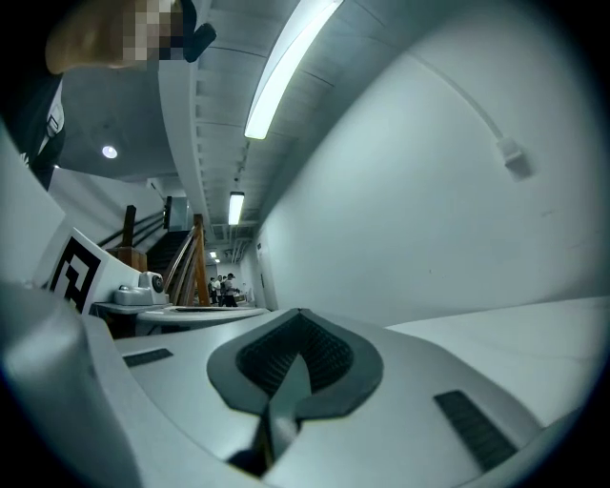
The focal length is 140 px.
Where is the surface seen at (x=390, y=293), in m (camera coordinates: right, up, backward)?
(0.506, -0.307, -0.759)

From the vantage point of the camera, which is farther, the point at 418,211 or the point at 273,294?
the point at 273,294

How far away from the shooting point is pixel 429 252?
565 millimetres

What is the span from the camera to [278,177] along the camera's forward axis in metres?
2.014

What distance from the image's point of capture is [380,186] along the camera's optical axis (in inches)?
30.20

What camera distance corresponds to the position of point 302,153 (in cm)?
143.9

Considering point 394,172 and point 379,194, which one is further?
point 379,194

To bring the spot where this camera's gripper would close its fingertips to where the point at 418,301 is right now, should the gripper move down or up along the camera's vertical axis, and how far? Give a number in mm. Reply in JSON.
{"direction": "down", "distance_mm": 262}

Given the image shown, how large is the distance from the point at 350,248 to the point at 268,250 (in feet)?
6.351

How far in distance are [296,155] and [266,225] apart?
4.727 ft

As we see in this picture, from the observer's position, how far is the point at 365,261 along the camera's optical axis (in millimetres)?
910

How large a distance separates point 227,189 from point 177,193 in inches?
190.69

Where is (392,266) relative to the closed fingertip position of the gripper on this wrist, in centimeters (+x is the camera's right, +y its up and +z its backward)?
(50.5, -8.9, -64.1)

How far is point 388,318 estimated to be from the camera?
76.3 cm

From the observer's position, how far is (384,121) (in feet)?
2.142

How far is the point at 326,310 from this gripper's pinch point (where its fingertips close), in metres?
1.367

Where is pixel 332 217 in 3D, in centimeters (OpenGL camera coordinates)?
(22.0, 19.5, -115.7)

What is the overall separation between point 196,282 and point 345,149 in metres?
2.663

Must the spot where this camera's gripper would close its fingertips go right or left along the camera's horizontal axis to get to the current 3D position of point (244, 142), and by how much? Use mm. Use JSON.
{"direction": "left", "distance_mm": 691}

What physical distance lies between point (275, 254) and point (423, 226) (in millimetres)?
2060

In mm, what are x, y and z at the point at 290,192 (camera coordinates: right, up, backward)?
(-189, 623, -1749)

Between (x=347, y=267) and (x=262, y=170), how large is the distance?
179.2 cm

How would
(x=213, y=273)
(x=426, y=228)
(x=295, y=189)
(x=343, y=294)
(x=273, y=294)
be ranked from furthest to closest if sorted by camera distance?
(x=213, y=273) → (x=273, y=294) → (x=295, y=189) → (x=343, y=294) → (x=426, y=228)

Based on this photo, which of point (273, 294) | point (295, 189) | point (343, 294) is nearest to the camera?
point (343, 294)

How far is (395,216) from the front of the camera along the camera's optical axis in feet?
2.342

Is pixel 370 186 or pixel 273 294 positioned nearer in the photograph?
pixel 370 186

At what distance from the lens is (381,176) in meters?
0.749
